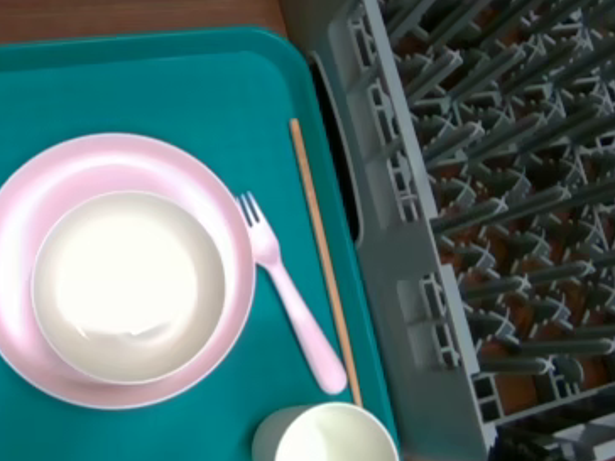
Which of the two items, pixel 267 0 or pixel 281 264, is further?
pixel 267 0

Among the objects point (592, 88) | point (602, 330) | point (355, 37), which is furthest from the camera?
point (592, 88)

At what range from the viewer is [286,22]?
0.464 metres

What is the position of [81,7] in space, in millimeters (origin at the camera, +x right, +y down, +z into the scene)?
(-173, -172, 409)

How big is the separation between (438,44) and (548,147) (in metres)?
0.135

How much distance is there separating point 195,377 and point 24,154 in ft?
0.646

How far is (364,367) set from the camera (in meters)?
0.410

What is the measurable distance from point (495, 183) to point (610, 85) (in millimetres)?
151

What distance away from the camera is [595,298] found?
0.477m

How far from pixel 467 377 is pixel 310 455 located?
119mm

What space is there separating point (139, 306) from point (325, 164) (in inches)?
6.90

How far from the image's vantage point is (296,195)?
0.429m

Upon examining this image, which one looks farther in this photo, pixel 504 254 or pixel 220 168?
pixel 504 254

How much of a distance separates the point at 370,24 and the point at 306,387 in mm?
250

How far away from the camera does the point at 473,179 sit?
1.592ft

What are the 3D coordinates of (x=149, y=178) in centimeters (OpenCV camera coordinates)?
(-11.4, -3.8, 38.6)

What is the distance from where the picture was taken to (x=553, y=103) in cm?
51.3

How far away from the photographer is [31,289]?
338 millimetres

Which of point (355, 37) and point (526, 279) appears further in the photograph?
point (526, 279)

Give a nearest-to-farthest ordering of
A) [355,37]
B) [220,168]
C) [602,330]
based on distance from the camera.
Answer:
1. [355,37]
2. [220,168]
3. [602,330]

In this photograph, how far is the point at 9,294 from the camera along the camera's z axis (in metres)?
0.336

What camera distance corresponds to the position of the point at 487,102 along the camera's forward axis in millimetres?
498

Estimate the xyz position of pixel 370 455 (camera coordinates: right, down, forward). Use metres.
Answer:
(0.037, 0.135, 0.331)
